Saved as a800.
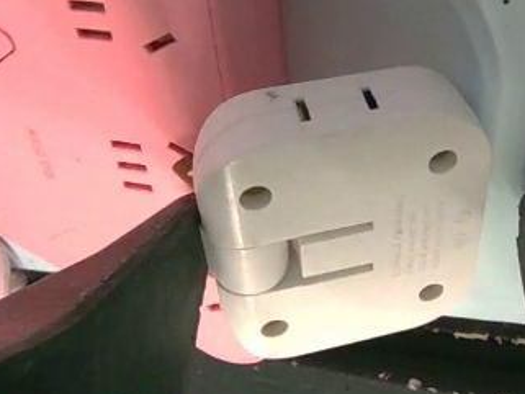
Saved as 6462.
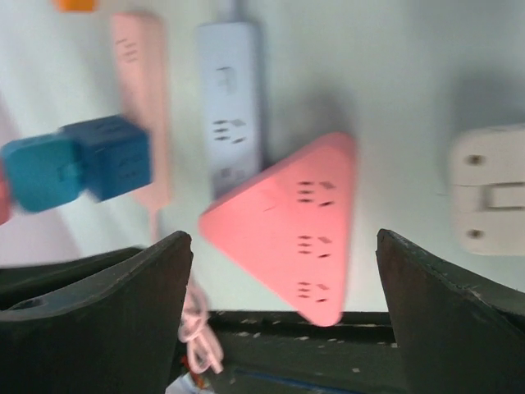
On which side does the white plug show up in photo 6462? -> right
